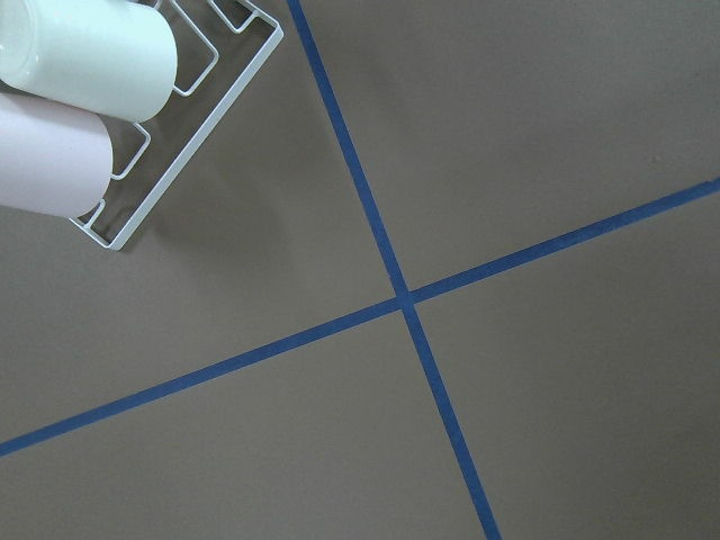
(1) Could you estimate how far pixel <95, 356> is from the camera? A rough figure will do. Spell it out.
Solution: four hundred nineteen millimetres
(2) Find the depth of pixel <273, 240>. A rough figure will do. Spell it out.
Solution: four hundred nine millimetres
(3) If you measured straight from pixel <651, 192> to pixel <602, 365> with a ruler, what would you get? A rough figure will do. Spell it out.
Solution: one hundred twenty-nine millimetres
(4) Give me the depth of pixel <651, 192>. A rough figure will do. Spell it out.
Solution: three hundred seventy-seven millimetres
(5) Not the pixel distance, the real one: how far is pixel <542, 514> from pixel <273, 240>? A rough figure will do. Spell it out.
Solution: two hundred eighty millimetres
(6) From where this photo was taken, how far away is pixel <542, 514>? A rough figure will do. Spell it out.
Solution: three hundred sixty-seven millimetres
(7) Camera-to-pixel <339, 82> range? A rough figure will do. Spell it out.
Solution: four hundred fourteen millimetres
